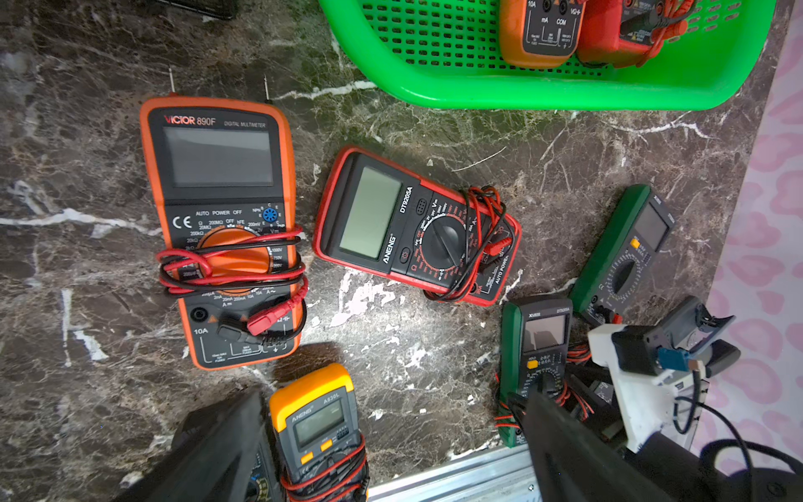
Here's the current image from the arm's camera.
- With the least rotation, the arm should get the orange multimeter seen at (216, 145) off the edge of the image. Should the camera yaw right or left?
- Right.
- If a zoomed-in crop is centered on the black multimeter seen at (536, 319) and I want it on the red multimeter seen at (394, 227) instead, which way do I slide the crop, right or left?
- Left.
- Would panning the wrist camera slightly right bring the orange multimeter seen at (216, 145) nearer the image centre?
- No.
- If a fog effect that thickens with distance were added to this image, which of the black multimeter seen at (536, 319) or the orange multimeter seen at (216, 145) would look more washed out?
- The black multimeter.
- Suppose the black multimeter seen at (536, 319) gets nudged to the left in the picture; would it end up more centred?
- Yes.
- Reading the photo row by row from the top, which of the yellow ANENG meter seen at (313, 408) or the black multimeter seen at (536, 319) would you reach first?
- The black multimeter.
